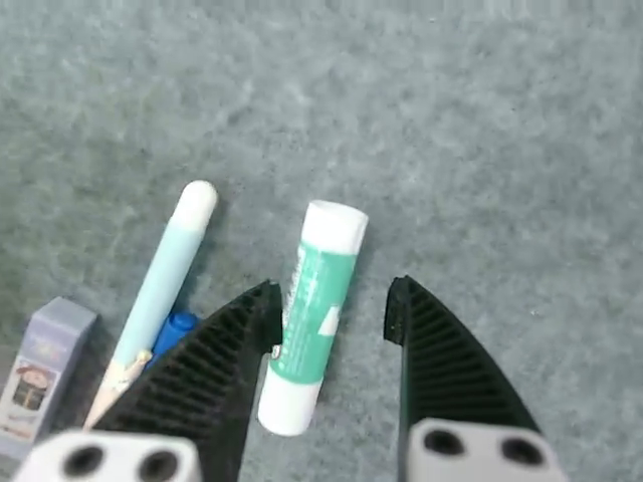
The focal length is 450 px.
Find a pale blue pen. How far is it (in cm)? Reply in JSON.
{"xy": [161, 281], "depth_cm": 15.0}
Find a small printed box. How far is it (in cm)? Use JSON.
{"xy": [40, 366], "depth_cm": 15.2}
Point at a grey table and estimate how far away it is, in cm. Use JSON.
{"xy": [482, 121], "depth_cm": 14.6}
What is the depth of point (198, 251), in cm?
15.7
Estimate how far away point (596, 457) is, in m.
0.180
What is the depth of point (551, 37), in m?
0.139
